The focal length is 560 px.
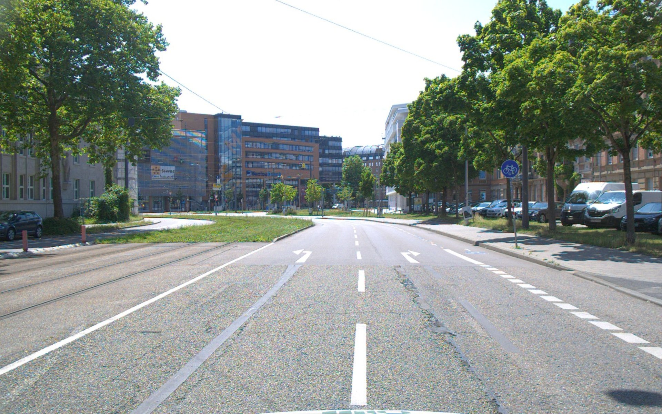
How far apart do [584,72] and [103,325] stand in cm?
1572

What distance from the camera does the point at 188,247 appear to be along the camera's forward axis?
2056cm

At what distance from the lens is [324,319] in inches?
291

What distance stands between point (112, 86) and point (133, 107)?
2201mm

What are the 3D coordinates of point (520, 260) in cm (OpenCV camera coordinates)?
(536, 157, 1618)

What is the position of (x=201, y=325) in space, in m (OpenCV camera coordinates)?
(-1.69, 1.45, 6.97)

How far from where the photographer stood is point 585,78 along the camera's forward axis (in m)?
16.5

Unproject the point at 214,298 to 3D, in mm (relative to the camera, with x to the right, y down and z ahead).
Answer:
(-1953, 1445, 8906)

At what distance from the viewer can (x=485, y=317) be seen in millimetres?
7481

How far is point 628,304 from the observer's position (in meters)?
8.92

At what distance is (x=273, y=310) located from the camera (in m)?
8.04

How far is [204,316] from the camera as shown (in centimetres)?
760

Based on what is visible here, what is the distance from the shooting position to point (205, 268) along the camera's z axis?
13330 mm

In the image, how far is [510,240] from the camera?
75.5 feet

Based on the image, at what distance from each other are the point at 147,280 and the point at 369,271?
4.76 metres

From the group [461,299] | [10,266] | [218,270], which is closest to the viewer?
[461,299]

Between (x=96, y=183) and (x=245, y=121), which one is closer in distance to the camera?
(x=245, y=121)

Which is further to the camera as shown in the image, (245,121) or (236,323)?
(245,121)

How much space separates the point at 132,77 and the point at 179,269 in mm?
26392

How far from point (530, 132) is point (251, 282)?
18776 millimetres

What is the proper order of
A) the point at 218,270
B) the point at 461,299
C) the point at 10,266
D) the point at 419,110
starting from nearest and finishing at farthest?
the point at 461,299, the point at 218,270, the point at 10,266, the point at 419,110

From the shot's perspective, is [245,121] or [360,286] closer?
[360,286]

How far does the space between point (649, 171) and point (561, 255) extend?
37084mm
